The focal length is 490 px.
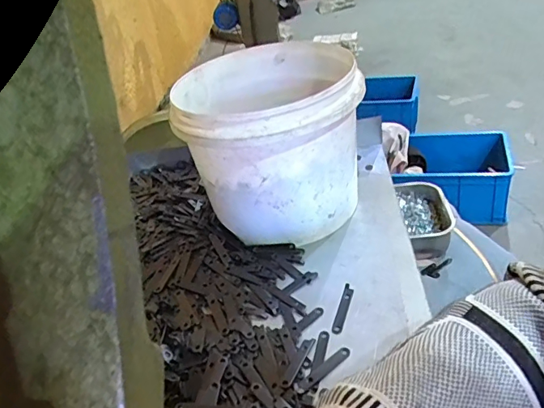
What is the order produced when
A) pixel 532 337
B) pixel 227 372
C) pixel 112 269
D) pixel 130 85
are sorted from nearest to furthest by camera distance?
pixel 112 269
pixel 532 337
pixel 227 372
pixel 130 85

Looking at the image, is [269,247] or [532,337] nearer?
[532,337]

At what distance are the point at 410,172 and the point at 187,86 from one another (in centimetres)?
132.9

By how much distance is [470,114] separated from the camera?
2461 mm

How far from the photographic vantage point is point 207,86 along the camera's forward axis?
1.789 feet

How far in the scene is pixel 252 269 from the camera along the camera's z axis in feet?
1.543

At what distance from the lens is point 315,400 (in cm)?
34.7

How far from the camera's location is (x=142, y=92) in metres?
2.824

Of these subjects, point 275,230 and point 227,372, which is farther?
point 275,230

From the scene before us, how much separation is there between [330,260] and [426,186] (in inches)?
19.85

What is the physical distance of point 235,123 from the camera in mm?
412

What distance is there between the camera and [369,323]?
399 mm

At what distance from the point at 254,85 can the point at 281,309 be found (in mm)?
280

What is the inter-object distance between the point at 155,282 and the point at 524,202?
1.618 meters

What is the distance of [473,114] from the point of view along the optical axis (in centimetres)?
246.9

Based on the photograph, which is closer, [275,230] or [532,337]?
[532,337]

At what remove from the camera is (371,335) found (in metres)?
0.388

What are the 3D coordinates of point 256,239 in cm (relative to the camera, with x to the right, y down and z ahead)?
(-1.6, 3.6, 49.7)

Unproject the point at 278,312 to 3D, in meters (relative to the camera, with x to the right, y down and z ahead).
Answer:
(0.005, 0.095, 0.423)

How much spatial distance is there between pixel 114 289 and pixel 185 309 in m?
0.348

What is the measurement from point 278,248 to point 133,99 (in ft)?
7.976

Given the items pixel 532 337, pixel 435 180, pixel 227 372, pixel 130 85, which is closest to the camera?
pixel 532 337

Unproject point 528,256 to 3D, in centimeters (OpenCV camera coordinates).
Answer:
(84.1, 17.1, 159.2)
